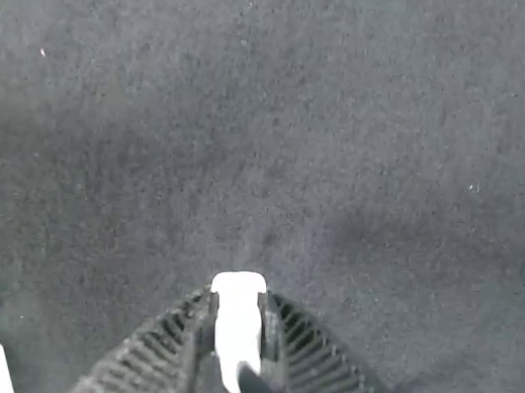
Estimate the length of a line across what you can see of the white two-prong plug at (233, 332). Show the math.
Real size: about 1.2 cm
Edges: (214, 332), (261, 332)
Apparent size = 261 - 214 = 47 px
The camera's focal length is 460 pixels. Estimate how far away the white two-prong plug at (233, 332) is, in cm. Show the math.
Depth = focal length * real size / apparent size = 460 * 1.2 / 47 = 11.7 cm
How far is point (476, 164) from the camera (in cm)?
17.3
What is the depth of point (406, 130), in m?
0.17
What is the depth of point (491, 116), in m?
0.17
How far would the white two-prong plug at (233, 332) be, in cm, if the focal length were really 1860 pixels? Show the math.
Depth = focal length * real size / apparent size = 1860 * 1.2 / 47 = 47.5 cm
